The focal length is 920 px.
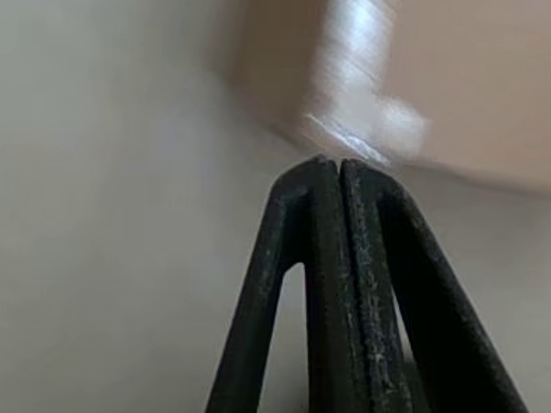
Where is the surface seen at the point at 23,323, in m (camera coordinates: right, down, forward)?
(-0.167, 0.078, 0.599)

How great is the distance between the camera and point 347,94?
430 millimetres

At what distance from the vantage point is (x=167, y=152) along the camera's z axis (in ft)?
1.963

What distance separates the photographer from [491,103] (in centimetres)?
45.7

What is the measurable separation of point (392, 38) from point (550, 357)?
15.68 inches

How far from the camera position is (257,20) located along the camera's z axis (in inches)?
22.12

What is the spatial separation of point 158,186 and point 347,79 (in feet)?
0.696

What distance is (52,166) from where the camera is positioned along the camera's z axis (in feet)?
1.904

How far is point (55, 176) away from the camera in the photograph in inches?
22.94

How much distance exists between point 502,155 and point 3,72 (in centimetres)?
29.9

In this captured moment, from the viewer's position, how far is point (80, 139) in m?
0.581

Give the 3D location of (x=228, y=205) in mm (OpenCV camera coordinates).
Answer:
(-32, 0, 621)

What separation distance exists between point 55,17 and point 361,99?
22.2cm

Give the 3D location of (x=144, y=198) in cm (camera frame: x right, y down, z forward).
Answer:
(-8.7, -0.5, 60.3)

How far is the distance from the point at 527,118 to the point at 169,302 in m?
0.280

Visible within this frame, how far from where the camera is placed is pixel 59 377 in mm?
615

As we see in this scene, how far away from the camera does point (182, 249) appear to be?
620 mm
